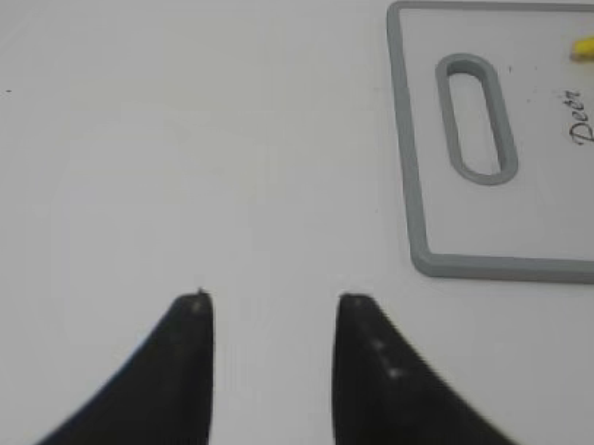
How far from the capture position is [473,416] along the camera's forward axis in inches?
3.39

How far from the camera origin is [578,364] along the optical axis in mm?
367

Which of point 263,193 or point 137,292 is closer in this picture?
point 137,292

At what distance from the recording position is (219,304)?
0.38m

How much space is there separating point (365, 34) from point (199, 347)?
0.44 metres

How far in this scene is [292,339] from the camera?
366mm

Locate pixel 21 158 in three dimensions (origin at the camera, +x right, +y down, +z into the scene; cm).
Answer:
(-16.8, -3.9, 42.9)

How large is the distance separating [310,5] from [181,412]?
474mm

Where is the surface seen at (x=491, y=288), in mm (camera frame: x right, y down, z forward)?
(102, 34, 389)

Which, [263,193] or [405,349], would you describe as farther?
[263,193]

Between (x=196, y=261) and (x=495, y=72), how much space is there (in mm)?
240

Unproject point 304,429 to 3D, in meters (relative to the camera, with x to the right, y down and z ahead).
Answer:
(0.003, 0.095, 0.340)

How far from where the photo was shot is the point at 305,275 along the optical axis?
389mm

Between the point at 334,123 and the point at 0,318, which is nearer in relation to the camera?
the point at 0,318

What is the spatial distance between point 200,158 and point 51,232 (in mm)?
97

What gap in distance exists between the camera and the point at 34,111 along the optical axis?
17.82 inches

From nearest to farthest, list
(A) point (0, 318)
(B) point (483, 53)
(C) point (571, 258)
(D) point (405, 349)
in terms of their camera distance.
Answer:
(D) point (405, 349) < (A) point (0, 318) < (C) point (571, 258) < (B) point (483, 53)

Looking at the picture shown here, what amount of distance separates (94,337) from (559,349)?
231mm

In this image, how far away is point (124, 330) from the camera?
36.4 cm

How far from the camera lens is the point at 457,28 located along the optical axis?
0.51 meters

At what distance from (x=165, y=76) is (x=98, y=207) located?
115 millimetres

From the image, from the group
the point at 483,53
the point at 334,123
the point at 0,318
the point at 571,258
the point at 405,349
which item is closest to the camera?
the point at 405,349

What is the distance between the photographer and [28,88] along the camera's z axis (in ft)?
1.53
